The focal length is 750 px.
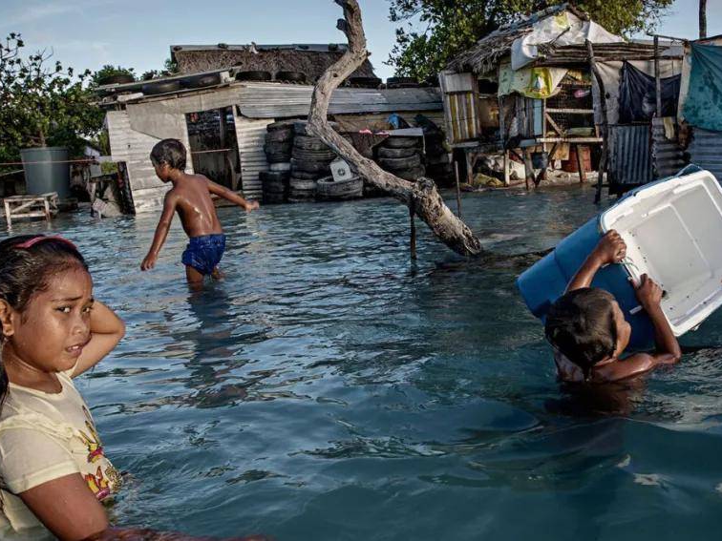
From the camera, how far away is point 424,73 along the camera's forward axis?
27.2m

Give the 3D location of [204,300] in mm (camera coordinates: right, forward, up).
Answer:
(-1582, 7754, -302)

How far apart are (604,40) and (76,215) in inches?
637

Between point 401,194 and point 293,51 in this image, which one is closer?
point 401,194

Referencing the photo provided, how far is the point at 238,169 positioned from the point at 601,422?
75.1 ft

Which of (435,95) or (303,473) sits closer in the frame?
(303,473)

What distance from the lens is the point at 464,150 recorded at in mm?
23123

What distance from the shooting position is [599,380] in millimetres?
3631

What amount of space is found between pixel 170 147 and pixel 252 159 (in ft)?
53.5

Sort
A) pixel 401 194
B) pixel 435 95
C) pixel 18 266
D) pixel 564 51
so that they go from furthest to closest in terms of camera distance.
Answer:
pixel 435 95 → pixel 564 51 → pixel 401 194 → pixel 18 266

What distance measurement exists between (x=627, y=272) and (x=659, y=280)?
0.72m

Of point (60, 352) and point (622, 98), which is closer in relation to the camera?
point (60, 352)

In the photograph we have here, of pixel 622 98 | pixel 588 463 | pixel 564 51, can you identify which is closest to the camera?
pixel 588 463

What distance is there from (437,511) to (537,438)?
81cm

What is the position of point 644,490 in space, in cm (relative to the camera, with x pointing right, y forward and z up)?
(108, 278, -84)

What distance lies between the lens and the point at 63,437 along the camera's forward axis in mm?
2295

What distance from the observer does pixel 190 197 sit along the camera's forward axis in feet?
26.2

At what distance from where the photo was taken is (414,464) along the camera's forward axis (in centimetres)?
327

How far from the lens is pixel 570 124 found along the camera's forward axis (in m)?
20.7

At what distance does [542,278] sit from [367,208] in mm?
13838

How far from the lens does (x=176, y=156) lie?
7763mm

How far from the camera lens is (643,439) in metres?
3.24

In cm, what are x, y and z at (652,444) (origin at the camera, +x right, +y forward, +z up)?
(127, 318, -76)
